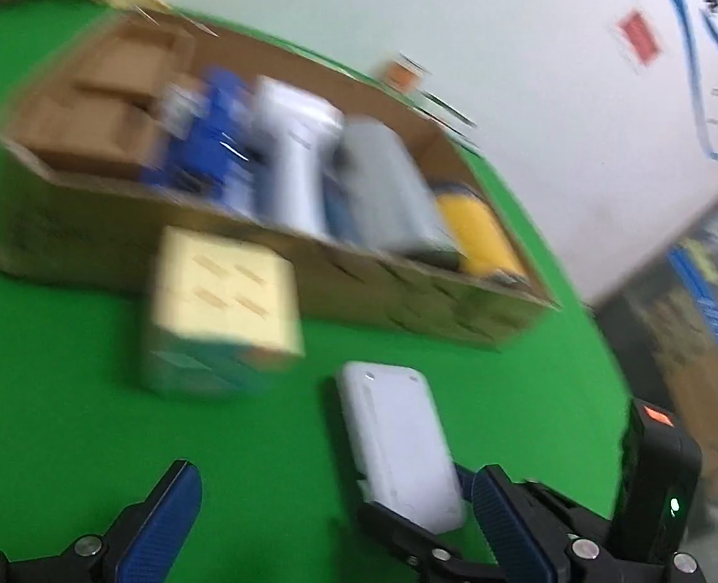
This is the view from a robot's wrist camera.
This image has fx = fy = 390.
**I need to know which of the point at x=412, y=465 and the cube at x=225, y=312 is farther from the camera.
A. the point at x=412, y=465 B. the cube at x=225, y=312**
A

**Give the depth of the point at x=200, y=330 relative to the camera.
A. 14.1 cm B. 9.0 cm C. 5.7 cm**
A

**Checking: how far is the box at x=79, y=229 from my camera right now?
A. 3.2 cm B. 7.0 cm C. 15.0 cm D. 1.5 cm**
C

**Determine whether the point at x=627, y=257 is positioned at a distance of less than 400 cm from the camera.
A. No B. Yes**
B

